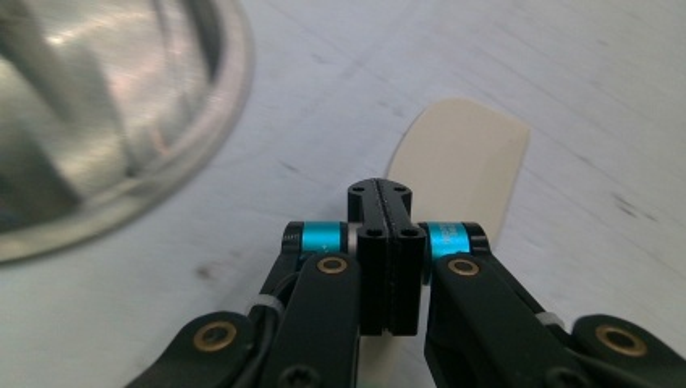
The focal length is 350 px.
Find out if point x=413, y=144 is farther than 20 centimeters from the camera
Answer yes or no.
no
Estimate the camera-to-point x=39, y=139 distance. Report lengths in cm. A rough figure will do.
about 11 centimeters
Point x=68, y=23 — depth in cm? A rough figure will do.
about 12 centimeters
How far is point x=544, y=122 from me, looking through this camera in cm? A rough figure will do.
about 14 centimeters
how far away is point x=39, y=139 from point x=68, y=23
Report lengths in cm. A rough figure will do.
about 5 centimeters
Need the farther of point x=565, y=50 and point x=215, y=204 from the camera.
point x=565, y=50
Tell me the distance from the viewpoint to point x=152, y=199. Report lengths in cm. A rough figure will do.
about 11 centimeters
